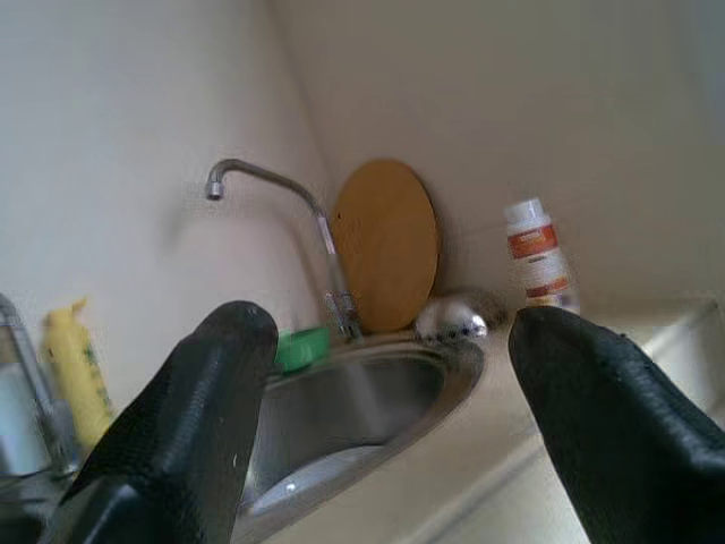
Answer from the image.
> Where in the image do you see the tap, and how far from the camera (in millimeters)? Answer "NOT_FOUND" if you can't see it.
[273, 176], 784 mm
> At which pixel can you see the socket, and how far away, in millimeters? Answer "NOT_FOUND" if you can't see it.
NOT_FOUND
